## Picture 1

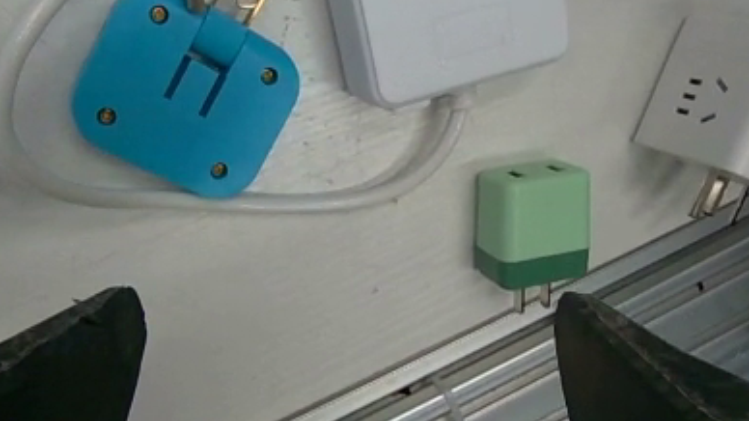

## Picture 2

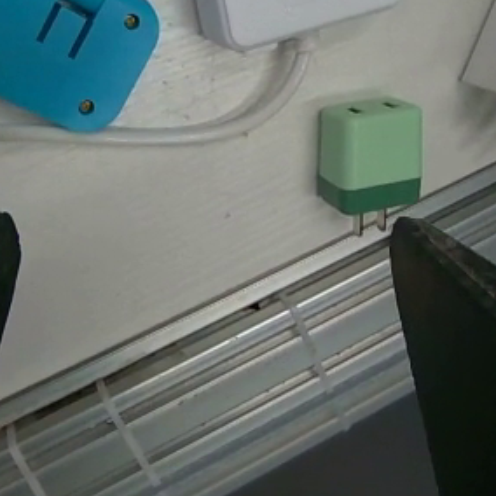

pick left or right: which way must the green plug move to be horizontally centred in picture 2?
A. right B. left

B

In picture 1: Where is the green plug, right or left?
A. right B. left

A

